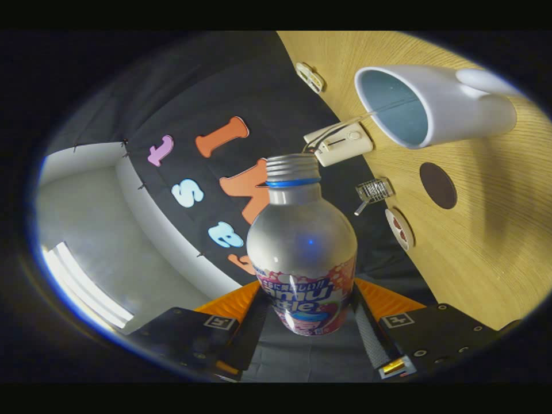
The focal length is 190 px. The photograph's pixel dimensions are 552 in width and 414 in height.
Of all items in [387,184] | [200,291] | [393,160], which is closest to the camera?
[393,160]

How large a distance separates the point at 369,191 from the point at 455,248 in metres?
0.337

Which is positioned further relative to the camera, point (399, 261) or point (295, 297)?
point (399, 261)

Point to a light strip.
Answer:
[87,286]

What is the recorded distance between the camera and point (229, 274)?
1.336m

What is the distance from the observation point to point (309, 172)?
0.301 feet

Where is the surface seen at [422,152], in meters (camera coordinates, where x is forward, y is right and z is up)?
(0.191, 0.204, 0.107)

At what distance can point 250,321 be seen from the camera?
0.078m

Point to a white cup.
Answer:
[430,106]

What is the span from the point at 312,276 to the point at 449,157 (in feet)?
0.710

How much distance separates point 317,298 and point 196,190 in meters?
0.995

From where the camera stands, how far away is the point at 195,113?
71.9 cm

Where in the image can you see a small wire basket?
(374, 190)

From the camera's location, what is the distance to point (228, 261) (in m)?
1.232

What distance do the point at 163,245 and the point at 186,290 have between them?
3.013 feet

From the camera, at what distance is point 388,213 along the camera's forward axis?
55.2 centimetres

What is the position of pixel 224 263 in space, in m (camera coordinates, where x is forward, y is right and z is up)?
(1.256, -0.391, -0.520)

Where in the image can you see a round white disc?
(399,228)

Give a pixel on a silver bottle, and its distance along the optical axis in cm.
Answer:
(301, 241), 8.5 cm

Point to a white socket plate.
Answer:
[310,76]

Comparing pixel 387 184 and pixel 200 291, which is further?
pixel 200 291

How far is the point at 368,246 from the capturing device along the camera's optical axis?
0.895 metres

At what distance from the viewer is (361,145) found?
38.4 centimetres
